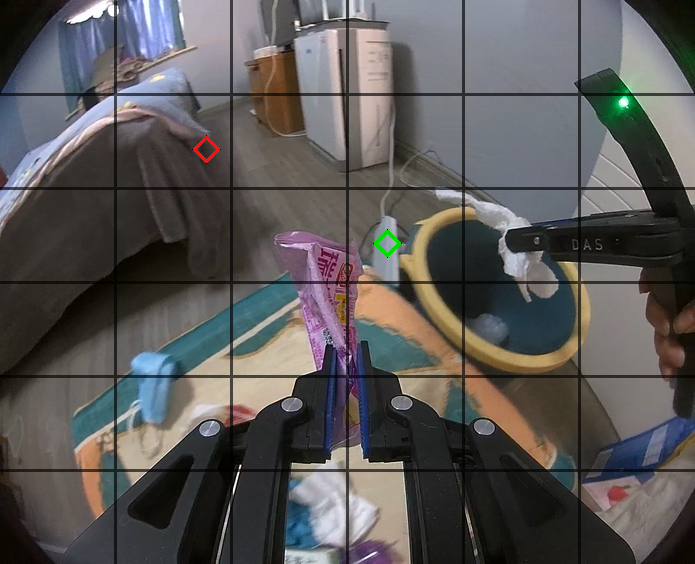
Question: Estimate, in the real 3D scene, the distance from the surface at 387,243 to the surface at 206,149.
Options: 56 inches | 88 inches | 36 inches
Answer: 56 inches

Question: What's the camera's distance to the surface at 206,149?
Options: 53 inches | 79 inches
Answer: 53 inches

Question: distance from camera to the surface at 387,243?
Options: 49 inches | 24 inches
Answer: 24 inches

